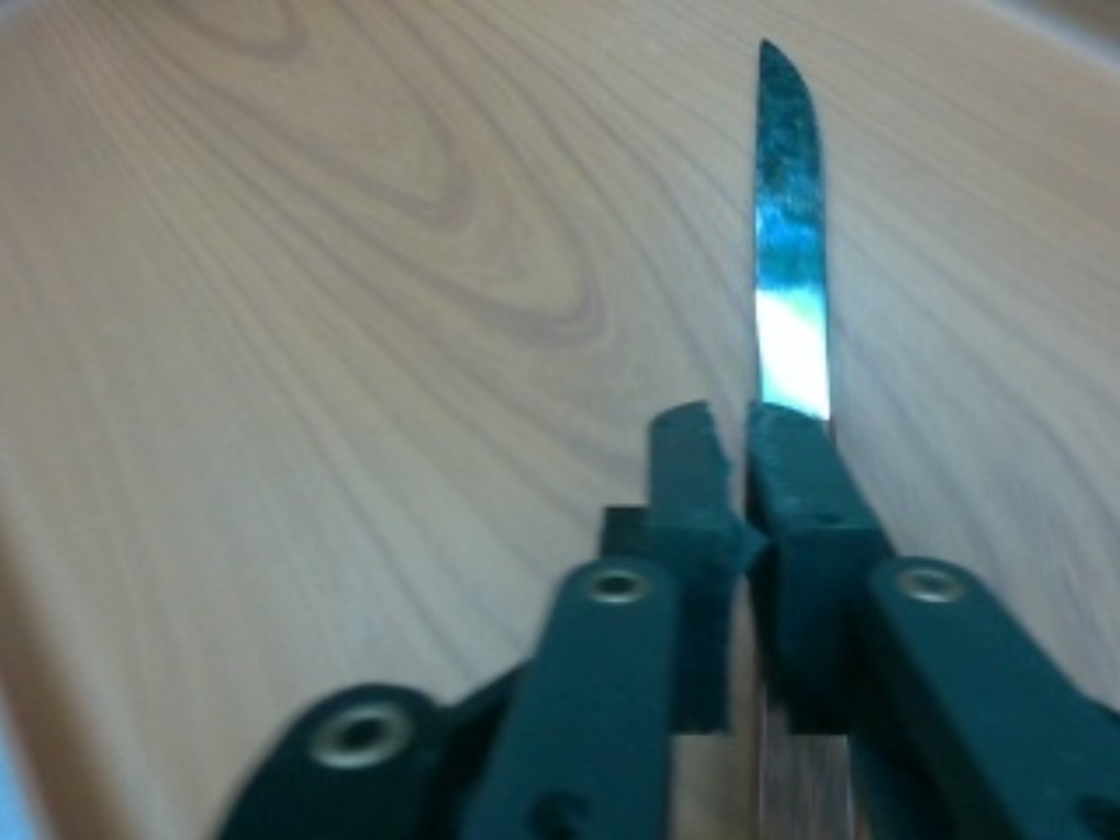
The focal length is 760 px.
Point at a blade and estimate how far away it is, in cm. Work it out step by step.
Location: (785, 176)
Opposite edges: (757, 231), (824, 231)
Size in the image = 824 − 757 = 67 px
True size ≈ 1.4 cm
Distance = focal length × true size / size in the image = 760 × 1.4 / 67 = 15.9 cm
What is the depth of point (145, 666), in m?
0.14
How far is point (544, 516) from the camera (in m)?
0.14
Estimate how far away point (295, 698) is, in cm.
13.3
